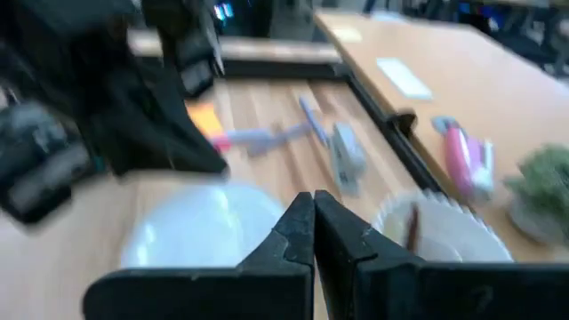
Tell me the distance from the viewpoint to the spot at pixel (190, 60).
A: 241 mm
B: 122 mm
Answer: A
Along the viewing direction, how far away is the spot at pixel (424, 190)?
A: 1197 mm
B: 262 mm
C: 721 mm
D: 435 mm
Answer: D
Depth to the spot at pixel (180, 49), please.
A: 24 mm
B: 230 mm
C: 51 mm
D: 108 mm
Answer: B
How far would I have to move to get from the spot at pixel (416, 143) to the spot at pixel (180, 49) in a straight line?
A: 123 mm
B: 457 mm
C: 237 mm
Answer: B
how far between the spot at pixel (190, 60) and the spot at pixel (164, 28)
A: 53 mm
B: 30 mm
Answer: B
